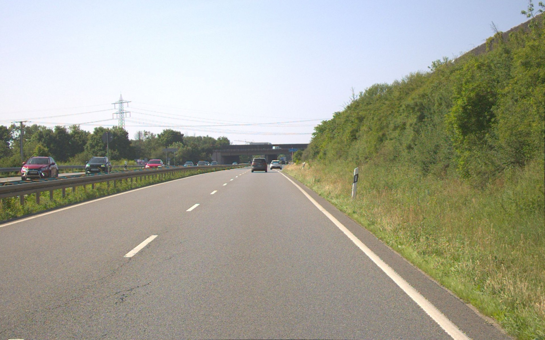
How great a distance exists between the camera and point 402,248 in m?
15.2

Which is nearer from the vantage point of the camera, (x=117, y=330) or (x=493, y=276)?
(x=117, y=330)

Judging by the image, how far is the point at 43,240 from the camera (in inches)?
683

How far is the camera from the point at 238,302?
9.93m

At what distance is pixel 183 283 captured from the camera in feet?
37.6

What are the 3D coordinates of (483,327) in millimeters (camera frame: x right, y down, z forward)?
(1857, 1401, 8493)

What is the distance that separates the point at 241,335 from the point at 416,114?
39.0 m

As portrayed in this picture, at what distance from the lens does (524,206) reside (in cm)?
1948

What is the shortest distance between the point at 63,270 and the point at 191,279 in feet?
6.52

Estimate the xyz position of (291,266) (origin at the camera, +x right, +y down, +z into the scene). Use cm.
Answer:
(29, 135, 1314)

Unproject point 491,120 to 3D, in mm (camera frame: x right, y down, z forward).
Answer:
(6163, -1282, 27103)

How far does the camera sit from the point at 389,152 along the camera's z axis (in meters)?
52.7

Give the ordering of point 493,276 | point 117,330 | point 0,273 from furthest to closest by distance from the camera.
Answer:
point 0,273 → point 493,276 → point 117,330

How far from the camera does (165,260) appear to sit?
13896mm

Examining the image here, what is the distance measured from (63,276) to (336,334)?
16.8 ft

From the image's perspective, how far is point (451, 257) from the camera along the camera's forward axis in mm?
12618

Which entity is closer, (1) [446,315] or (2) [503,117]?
(1) [446,315]

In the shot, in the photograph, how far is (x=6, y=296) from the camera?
10.3m

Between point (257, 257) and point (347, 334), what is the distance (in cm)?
633

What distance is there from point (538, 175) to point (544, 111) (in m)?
1.61

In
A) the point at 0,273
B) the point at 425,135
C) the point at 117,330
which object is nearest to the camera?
the point at 117,330

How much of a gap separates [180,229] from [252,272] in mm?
7108

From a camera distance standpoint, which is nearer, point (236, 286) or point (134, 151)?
point (236, 286)
